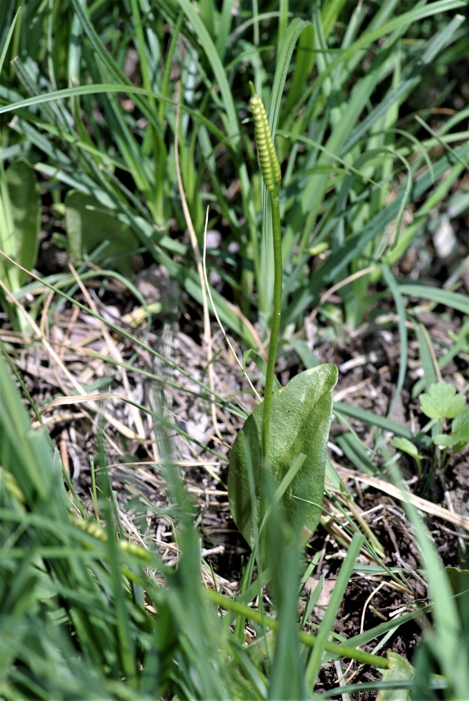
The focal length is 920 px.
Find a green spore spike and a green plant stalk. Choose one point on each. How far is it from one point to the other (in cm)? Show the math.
Green spore spike: at (264, 142), depth ~ 29.7 cm
Green plant stalk: at (270, 186), depth ~ 31.1 cm
Difference in the image plane ~ 1.2 cm
Depth difference = 31.1 - 29.7 = 1.4 cm
Distance = sqrt(difference in the image plane**2 + depth difference**2) = sqrt(1.2**2 + 1.4**2) = 1.8 cm
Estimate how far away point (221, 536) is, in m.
0.44
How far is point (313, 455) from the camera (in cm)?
37.4
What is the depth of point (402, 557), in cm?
43.5
